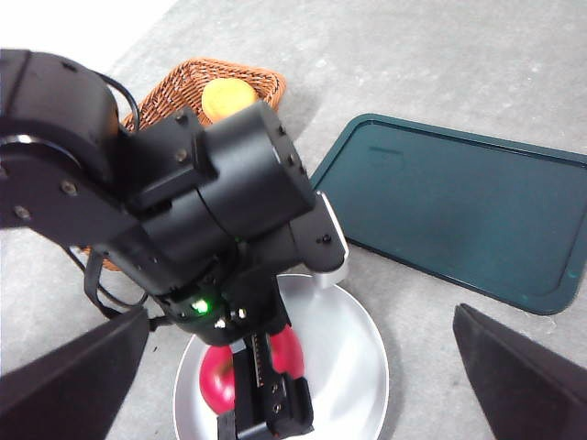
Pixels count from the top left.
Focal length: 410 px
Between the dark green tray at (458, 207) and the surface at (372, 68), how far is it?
around 245 mm
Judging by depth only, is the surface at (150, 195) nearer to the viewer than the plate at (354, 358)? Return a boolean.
true
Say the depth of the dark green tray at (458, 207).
around 388 mm
